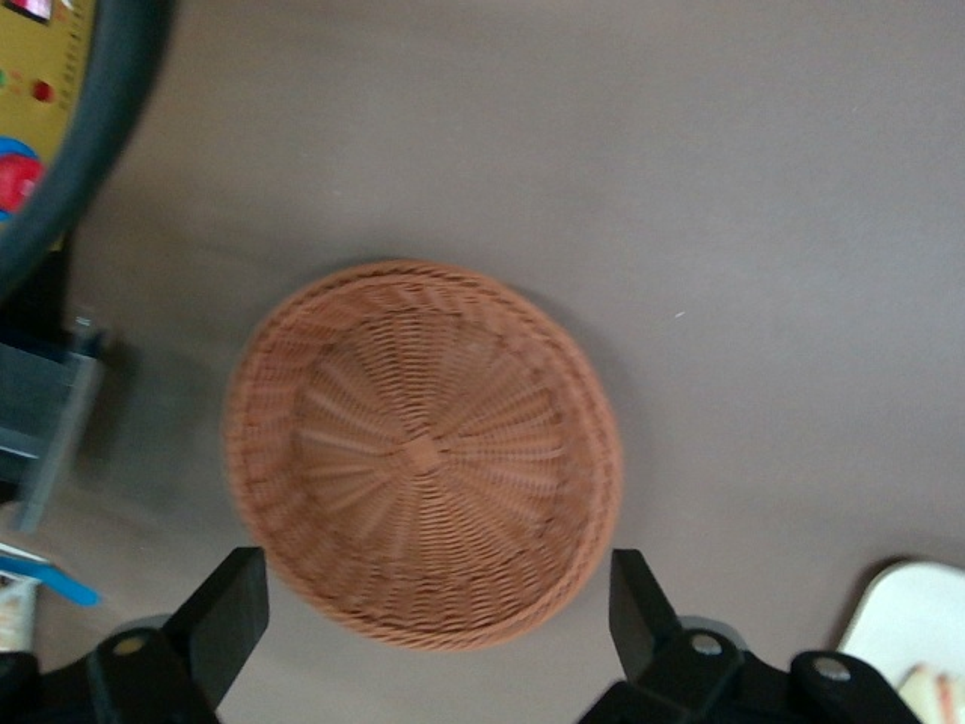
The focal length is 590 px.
if the hand moves 20 inches straight ahead, does it still fall short of the tray near <905, 611>
A) Yes
B) No
B) No
How far is the basket near <424, 453> from my fingertips?
A) 11.5 inches
B) 6.1 inches
A) 11.5 inches
Does the end effector have to travel left to line up with the tray near <905, 611>?
A) No
B) Yes
A) No
image from the wrist: is it up or down to get on the tray near <905, 611>
A) up
B) down
B) down
